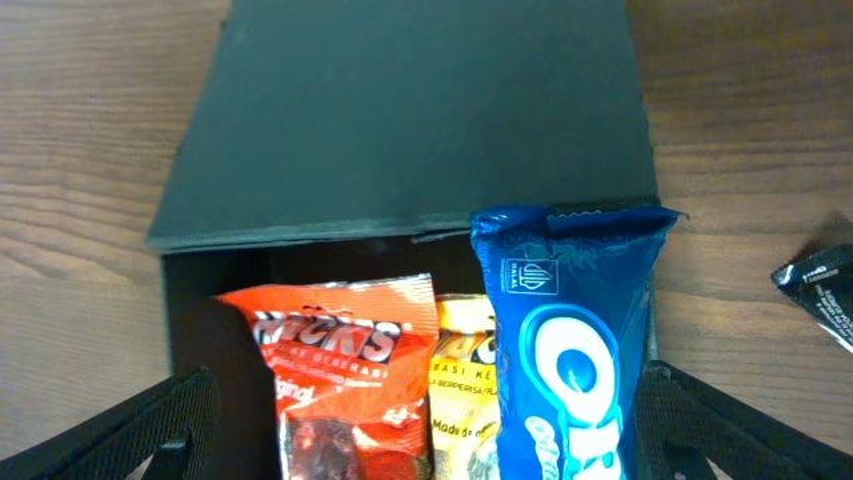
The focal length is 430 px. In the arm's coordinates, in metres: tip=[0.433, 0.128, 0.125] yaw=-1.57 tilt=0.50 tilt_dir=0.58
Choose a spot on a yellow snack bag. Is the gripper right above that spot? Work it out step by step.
Yellow snack bag: at (463, 386)
Going straight down, the gripper lands at: (483, 321)
Error right in the picture ~ -0.007 m
Error up in the picture ~ -0.026 m
Picture right, in the arm's axes = (cos(yaw), sin(yaw)) = (cos(-1.57), sin(-1.57)) = (0.001, -1.000)
Picture up, in the arm's axes = (-sin(yaw), cos(yaw)) = (1.000, 0.001)
Move = error right * picture right + error up * picture up = -0.007 * (0.001, -1.000) + (-0.026) * (1.000, 0.001) = (-0.026, 0.007) m
New position = tip + move = (0.433, 0.128) + (-0.026, 0.007) = (0.407, 0.135) m
Length of the move = sqrt((-0.026)**2 + 0.007**2) = 0.027 m
Lined up (within 0.02 m)? 0.027 >= 0.02, so no
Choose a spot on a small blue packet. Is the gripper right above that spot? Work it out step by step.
Small blue packet: at (567, 264)
Going straight down, the gripper lands at: (483, 321)
Error right in the picture ~ 0.031 m
Error up in the picture ~ 0.027 m
Picture right, in the arm's axes = (cos(yaw), sin(yaw)) = (cos(-1.57), sin(-1.57)) = (0.001, -1.000)
Picture up, in the arm's axes = (-sin(yaw), cos(yaw)) = (1.000, 0.001)
Move = error right * picture right + error up * picture up = 0.031 * (0.001, -1.000) + 0.027 * (1.000, 0.001) = (0.027, -0.031) m
New position = tip + move = (0.433, 0.128) + (0.027, -0.031) = (0.460, 0.097) m
Length of the move = sqrt(0.027**2 + (-0.031)**2) = 0.041 m
Lined up (within 0.02 m)? 0.041 >= 0.02, so no
